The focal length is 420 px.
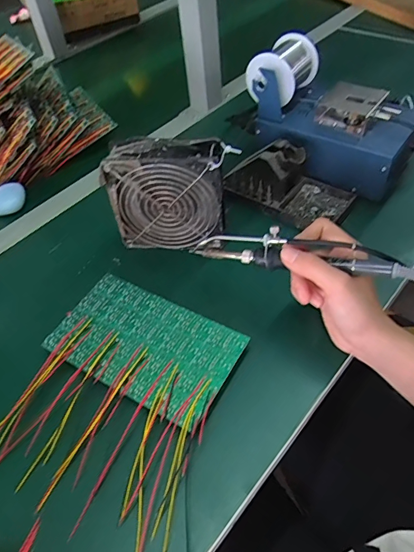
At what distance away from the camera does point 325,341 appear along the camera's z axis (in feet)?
1.32

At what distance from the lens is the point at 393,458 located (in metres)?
0.41

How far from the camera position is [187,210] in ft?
1.50

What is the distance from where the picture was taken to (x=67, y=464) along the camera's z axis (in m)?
0.34

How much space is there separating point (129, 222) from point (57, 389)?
19.5 cm

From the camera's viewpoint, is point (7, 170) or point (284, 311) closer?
point (284, 311)

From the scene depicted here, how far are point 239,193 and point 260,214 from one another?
0.130 ft

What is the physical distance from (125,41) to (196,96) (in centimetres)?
48.8

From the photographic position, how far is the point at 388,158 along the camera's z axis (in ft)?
1.57

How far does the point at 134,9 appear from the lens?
98.1cm

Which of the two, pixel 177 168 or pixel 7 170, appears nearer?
pixel 177 168

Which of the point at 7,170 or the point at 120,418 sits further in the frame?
the point at 7,170

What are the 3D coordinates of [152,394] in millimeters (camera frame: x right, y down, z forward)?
(-47, 103, 368)

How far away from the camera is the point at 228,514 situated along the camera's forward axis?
31.8 centimetres

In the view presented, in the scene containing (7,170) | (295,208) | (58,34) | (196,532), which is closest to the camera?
(196,532)

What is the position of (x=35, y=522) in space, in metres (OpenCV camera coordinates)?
(-0.131, 0.189, 0.321)

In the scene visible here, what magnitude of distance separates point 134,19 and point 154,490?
104.2 cm

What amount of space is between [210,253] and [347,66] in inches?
31.57

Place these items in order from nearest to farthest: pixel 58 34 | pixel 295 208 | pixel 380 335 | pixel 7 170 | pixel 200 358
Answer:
pixel 380 335 < pixel 200 358 < pixel 295 208 < pixel 7 170 < pixel 58 34

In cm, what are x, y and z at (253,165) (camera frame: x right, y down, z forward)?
(5.4, -13.0, 50.1)

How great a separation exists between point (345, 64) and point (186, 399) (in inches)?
36.38

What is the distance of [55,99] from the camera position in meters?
0.64

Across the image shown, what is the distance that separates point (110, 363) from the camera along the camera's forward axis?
39.2 cm
